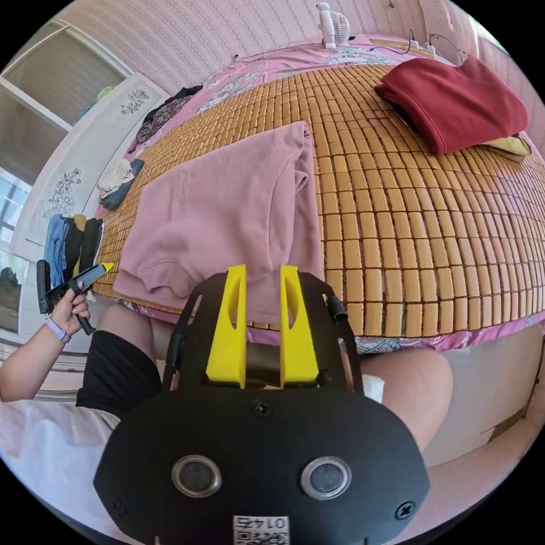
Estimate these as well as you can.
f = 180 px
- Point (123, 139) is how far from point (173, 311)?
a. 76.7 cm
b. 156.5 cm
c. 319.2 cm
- b.
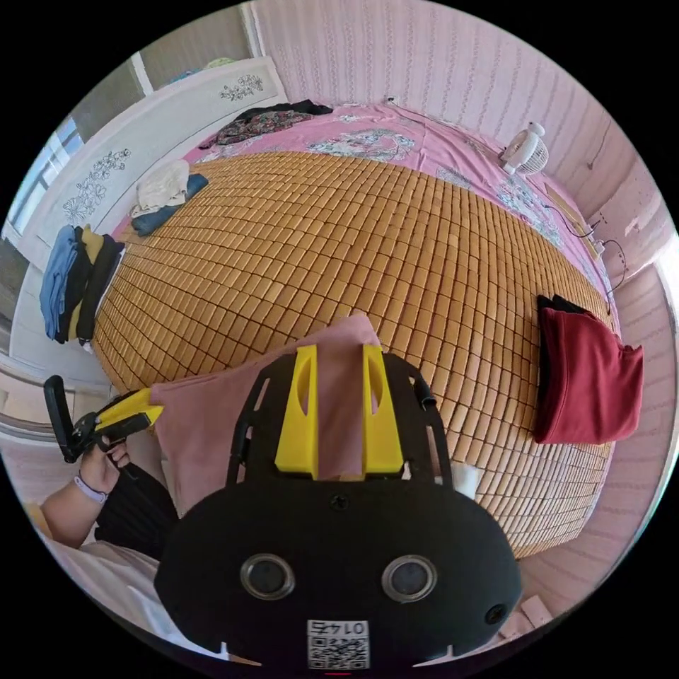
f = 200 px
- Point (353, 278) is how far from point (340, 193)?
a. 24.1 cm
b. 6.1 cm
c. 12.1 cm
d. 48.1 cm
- a.
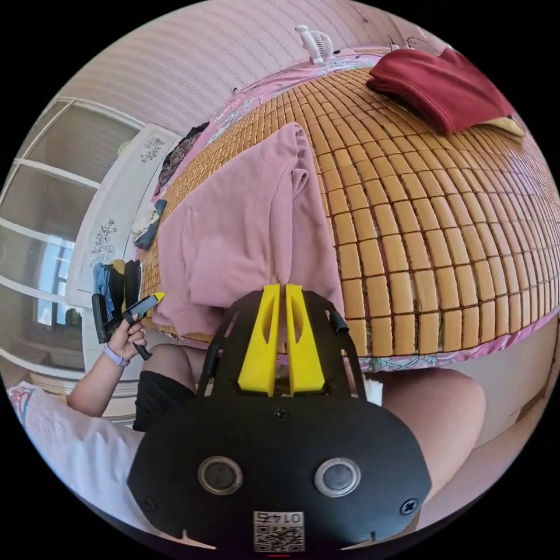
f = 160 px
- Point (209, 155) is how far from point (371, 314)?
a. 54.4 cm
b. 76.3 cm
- b.
